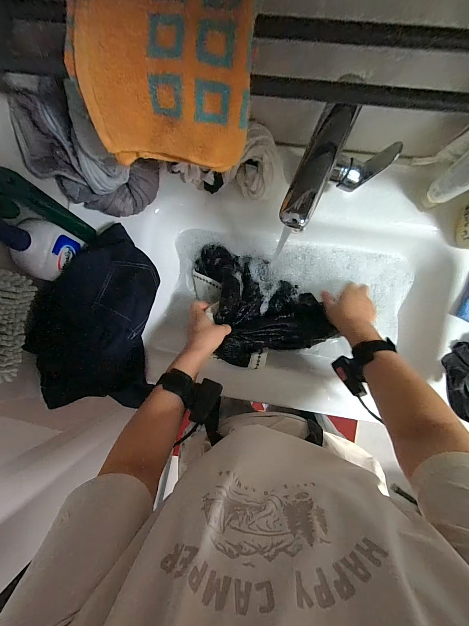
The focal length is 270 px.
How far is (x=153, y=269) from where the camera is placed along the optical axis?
1.752ft

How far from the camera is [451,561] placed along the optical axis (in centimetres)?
17.8

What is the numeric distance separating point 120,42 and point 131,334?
1.250 feet

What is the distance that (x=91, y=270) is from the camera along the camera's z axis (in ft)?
1.584

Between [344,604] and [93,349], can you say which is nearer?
[344,604]

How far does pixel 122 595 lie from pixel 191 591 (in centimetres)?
4.6

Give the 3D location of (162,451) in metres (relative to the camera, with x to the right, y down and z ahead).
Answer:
(-0.100, 0.195, 0.351)

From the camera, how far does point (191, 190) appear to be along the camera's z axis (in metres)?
0.550

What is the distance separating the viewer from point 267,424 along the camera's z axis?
0.425 m

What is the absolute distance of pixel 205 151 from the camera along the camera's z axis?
1.032ft

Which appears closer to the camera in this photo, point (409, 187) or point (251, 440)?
point (251, 440)

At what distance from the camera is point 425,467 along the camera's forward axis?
0.866ft

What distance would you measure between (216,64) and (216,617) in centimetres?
43.2

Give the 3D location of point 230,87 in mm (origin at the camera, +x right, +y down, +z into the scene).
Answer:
(-6, -205, 279)

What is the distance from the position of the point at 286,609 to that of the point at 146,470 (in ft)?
0.740

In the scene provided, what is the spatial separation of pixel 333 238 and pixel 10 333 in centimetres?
58.5

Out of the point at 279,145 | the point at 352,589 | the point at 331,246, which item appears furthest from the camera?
the point at 331,246

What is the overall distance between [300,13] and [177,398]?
0.439 metres

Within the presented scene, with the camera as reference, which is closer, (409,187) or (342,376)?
(342,376)

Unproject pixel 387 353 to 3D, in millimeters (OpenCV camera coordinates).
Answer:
(216, 63, 395)

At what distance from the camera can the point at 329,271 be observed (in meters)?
0.592

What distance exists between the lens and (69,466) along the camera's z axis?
0.610m

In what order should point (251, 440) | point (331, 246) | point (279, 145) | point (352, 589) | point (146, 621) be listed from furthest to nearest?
point (331, 246)
point (279, 145)
point (251, 440)
point (352, 589)
point (146, 621)
